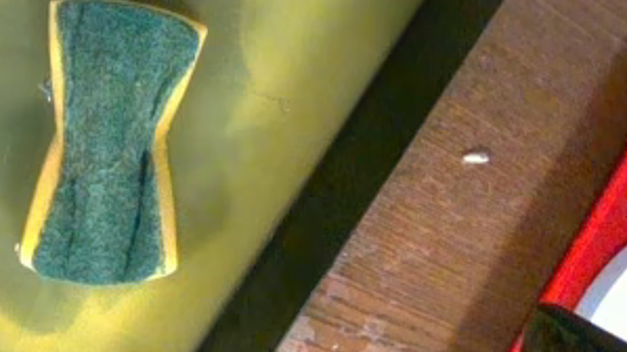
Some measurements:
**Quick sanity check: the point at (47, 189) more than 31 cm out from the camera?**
No.

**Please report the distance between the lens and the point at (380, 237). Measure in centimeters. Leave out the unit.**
28.2

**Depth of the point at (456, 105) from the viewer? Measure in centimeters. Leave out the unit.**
28.4

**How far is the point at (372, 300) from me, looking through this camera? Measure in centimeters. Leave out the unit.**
28.6

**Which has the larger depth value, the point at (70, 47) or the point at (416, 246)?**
point at (416, 246)

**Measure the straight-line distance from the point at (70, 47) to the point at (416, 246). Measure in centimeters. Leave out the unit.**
16.0

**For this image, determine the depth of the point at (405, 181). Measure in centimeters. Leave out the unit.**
28.2

